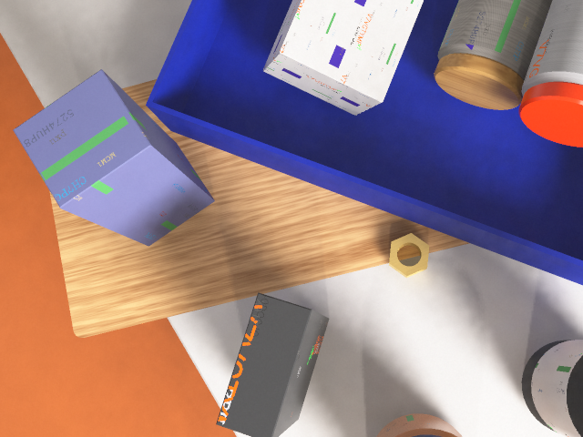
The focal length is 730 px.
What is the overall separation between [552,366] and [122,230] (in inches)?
13.42

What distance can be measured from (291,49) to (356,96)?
0.068 m

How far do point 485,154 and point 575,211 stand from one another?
8.9 cm

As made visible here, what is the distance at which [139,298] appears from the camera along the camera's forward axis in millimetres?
657

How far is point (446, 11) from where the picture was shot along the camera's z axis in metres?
0.665

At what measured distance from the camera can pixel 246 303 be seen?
0.645 meters

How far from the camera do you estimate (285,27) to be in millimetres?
607

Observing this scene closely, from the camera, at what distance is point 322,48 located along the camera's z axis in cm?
58.2

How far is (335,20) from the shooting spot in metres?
0.586

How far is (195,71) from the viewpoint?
2.205 feet

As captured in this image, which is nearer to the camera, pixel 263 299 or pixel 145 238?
pixel 263 299

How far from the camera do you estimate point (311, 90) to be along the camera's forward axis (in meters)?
0.638

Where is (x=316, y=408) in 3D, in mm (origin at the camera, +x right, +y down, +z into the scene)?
(21, 162, 622)

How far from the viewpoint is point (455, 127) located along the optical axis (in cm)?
64.6

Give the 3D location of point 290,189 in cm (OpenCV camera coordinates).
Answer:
(-0.1, -2.6, 65.8)

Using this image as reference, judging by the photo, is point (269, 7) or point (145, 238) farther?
point (269, 7)

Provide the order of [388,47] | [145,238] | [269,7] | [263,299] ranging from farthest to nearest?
[269,7] → [145,238] → [388,47] → [263,299]

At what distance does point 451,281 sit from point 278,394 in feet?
0.729

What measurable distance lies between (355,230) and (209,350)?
0.166 meters

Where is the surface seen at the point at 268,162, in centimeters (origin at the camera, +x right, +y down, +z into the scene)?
(-2.0, -4.9, 63.9)

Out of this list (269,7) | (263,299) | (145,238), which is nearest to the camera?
(263,299)

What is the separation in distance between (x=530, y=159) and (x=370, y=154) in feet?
0.453

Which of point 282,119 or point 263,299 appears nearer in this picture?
point 263,299
